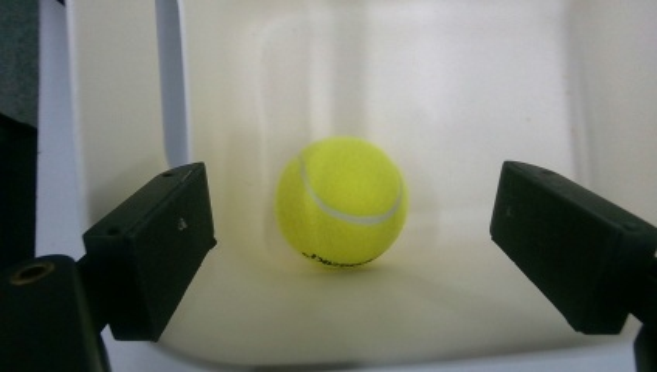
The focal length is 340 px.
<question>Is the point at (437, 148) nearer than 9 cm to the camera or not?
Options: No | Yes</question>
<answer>No</answer>
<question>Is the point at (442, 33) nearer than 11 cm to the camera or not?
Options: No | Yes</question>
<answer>No</answer>
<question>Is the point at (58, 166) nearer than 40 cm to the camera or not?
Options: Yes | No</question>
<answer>Yes</answer>
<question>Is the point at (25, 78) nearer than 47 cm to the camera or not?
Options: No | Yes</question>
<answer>No</answer>
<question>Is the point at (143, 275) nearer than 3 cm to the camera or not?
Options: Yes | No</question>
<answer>No</answer>
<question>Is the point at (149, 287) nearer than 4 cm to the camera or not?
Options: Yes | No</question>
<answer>No</answer>
